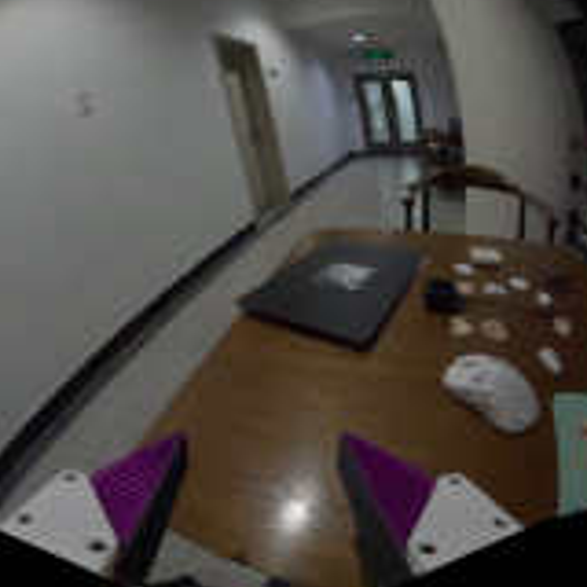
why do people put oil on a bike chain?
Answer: oil cuts down friction and helps keep the chain from wearing out or rusting.
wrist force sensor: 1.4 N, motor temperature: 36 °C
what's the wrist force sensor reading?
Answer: 1.4 N
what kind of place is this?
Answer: it looks like an indoor hallway with pale walls and a table in it.
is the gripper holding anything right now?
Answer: no, the jaws are open with nothing between them.
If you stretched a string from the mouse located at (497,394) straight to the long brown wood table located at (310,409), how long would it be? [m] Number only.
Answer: 0.20
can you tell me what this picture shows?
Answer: an open gripper with purple ridged pads is in front of a brown wooden table with a closed dark laptop, a white mouse and some small scattered pieces, with a hallway behind it.
